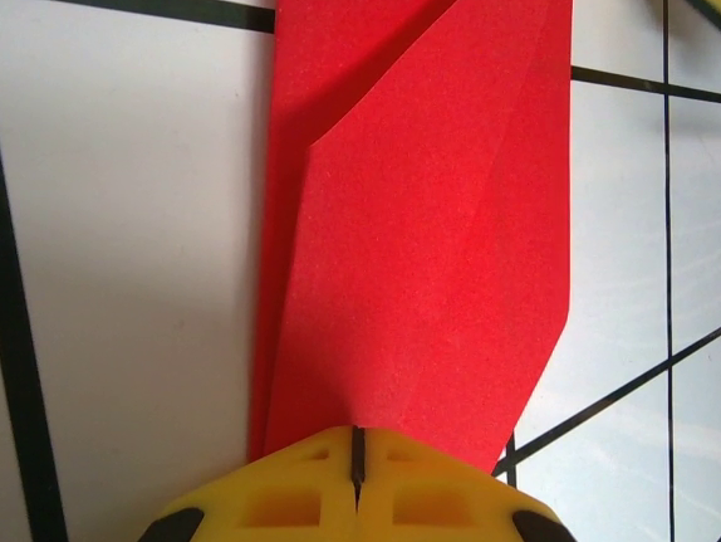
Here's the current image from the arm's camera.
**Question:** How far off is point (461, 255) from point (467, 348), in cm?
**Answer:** 2.1

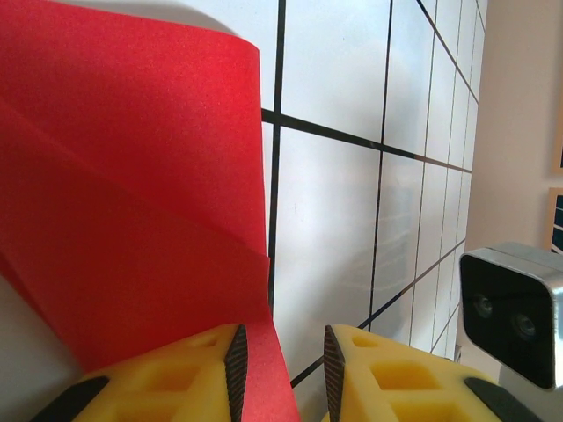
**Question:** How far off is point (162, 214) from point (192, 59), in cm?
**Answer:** 3.5

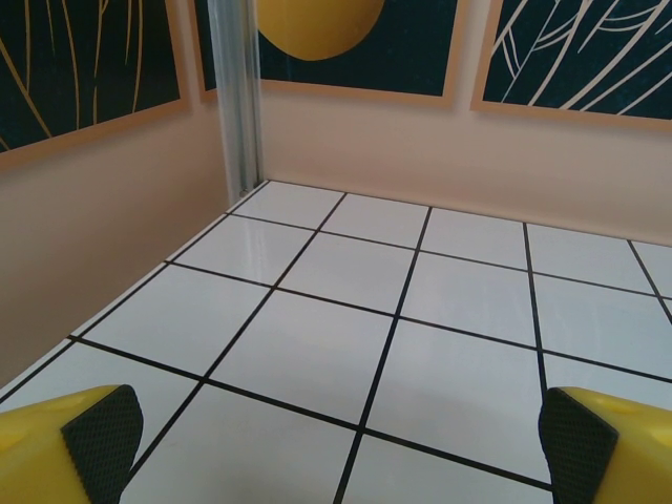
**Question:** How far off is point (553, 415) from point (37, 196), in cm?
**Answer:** 32.9

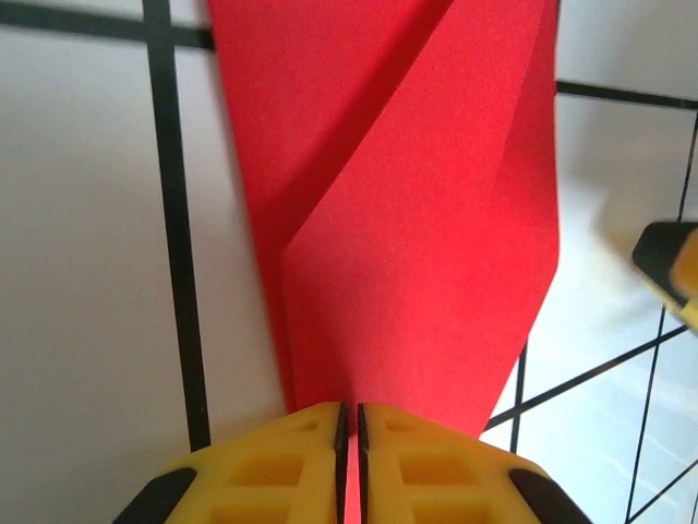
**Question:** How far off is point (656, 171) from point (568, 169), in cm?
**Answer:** 5.8

